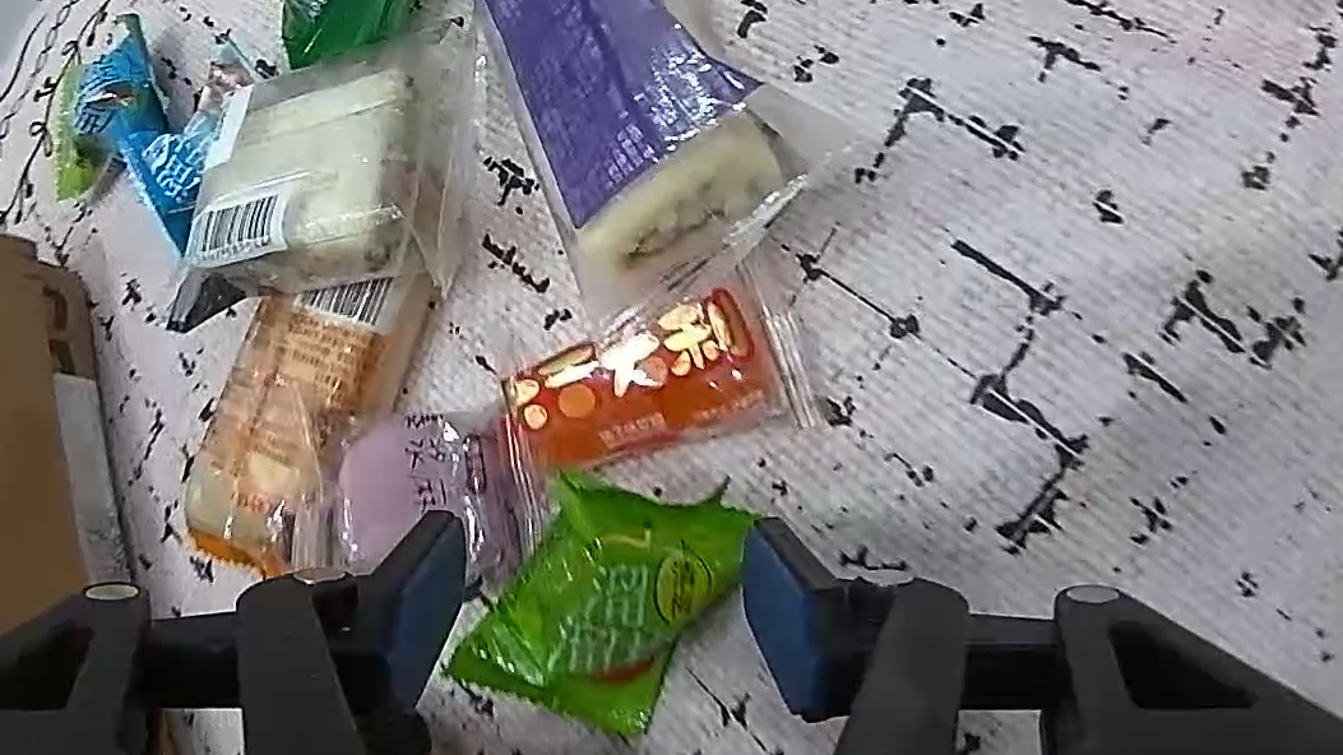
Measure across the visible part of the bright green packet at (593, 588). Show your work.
True span ≈ 3.1 cm
Edges: (532, 551), (679, 641)
Span in pixels = sqrt((679 - 532)^2 + (641 - 551)^2) = 172 px
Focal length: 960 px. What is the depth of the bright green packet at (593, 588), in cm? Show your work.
Depth = focal length * true span / span in pixels = 960 * 3.1 / 172 = 17.3 cm
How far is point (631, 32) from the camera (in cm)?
17.0
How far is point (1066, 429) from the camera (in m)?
0.148
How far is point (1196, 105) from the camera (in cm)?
14.4
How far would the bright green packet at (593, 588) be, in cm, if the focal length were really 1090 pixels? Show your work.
Depth = focal length * true span / span in pixels = 1090 * 3.1 / 172 = 19.6 cm
